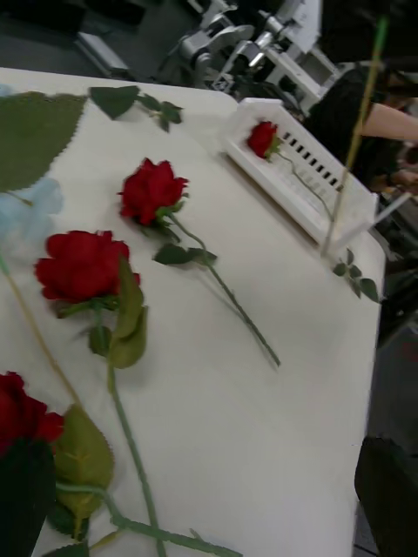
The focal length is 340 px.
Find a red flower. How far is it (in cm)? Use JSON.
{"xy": [143, 194], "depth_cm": 40.4}
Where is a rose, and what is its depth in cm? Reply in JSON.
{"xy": [32, 414], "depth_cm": 22.4}
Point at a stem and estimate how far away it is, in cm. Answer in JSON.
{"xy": [206, 258], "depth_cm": 48.4}
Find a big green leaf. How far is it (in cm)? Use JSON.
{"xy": [30, 134], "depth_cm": 26.5}
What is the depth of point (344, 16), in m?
0.22
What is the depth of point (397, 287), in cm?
114.2
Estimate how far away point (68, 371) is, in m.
0.28
